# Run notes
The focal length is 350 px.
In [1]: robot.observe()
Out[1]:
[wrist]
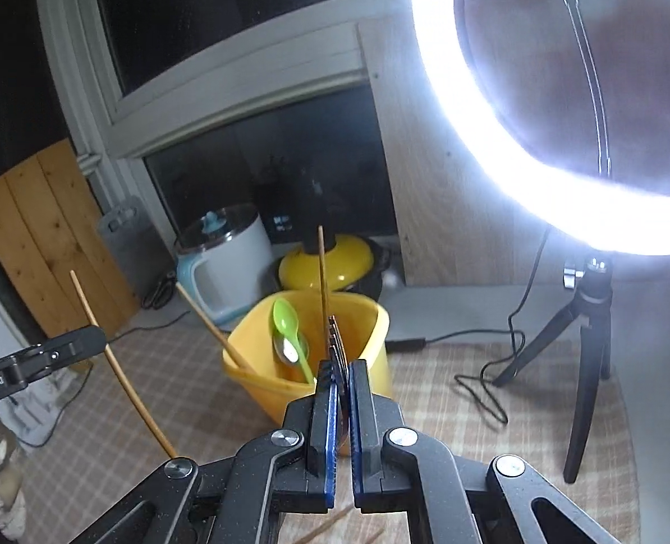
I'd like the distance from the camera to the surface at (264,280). 60.3 cm
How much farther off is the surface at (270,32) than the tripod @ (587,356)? 22.9 cm
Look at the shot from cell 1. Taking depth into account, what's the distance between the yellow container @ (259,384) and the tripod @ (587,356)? 26.6 cm
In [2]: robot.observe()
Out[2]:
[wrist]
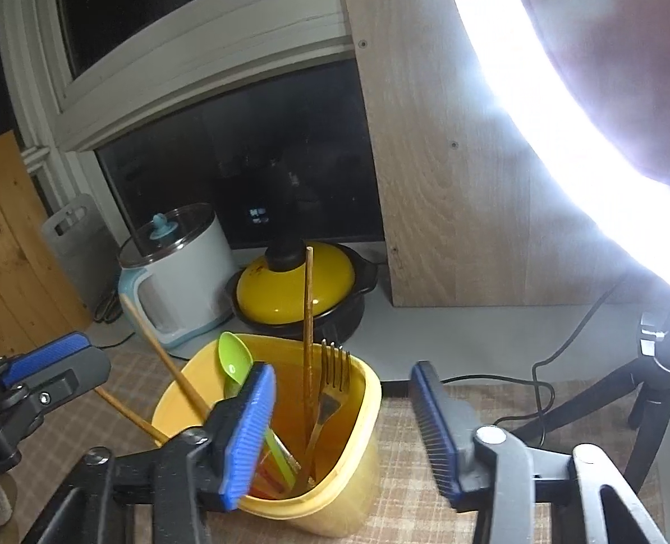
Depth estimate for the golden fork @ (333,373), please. 22.5 cm
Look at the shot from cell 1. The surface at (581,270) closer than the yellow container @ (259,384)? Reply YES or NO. YES
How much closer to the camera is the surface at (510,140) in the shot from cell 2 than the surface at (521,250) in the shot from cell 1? 14.5 cm
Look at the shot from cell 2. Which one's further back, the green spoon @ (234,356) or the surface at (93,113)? the surface at (93,113)
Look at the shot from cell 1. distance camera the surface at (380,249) 51.7 cm
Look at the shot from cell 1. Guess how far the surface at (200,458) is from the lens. 36.3 cm
